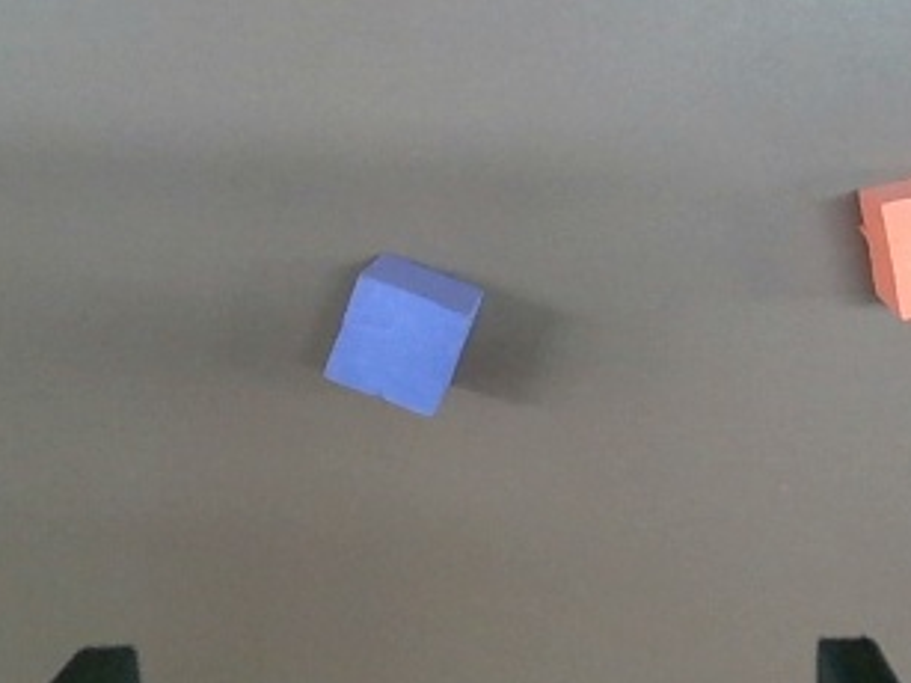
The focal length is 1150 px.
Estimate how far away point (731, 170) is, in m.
0.611
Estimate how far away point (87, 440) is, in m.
0.669
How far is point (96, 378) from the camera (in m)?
0.661
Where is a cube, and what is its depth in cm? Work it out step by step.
Pixel: (410, 310)
Opposite edges: (348, 313), (457, 353)
Apparent span = sqrt((457 - 348)**2 + (353 - 313)**2) = 116 px
Real span ~ 5.8 cm
Distance = focal length * real span / apparent span = 1150 * 5.8 / 116 = 57.5 cm
